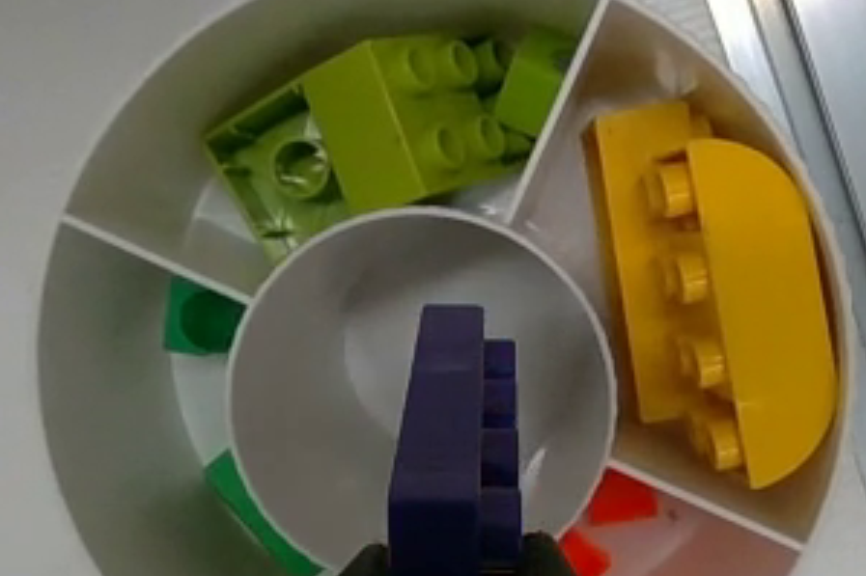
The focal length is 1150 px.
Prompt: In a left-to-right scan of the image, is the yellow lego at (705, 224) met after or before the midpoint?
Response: after

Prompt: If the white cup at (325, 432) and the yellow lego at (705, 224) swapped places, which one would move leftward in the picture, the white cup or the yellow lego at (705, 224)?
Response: the yellow lego

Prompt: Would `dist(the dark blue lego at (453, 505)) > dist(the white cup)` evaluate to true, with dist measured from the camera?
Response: no

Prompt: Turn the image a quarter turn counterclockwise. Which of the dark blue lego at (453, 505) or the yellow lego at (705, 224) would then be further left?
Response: the yellow lego

